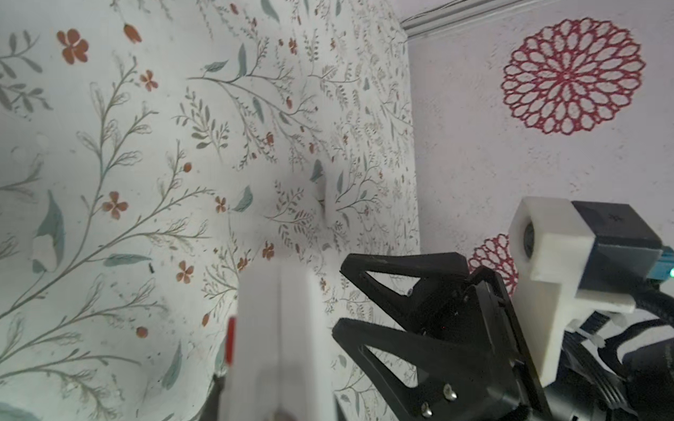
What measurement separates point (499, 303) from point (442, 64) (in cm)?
71.3

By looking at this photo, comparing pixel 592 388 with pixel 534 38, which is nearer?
pixel 592 388

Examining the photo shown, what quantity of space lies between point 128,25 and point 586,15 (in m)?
0.83

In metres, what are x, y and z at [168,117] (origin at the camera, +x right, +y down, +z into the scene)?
(-0.110, -0.056, 0.213)

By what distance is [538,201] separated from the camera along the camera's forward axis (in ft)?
0.65

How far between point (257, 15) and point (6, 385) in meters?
0.30

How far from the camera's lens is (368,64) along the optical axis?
0.58 meters

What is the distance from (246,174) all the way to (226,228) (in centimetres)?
4.8

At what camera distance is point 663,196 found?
0.70 m

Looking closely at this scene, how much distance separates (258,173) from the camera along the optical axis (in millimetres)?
297

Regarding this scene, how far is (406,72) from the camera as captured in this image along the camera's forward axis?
795mm

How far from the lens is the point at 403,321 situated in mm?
280

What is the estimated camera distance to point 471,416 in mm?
204

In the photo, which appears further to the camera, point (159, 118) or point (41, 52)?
point (159, 118)

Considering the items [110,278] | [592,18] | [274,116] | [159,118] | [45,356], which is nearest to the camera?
[45,356]

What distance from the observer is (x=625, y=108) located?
0.72 meters

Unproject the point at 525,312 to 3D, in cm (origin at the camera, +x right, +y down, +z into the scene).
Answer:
(10.3, 5.3, 22.8)

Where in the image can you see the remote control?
(280, 361)
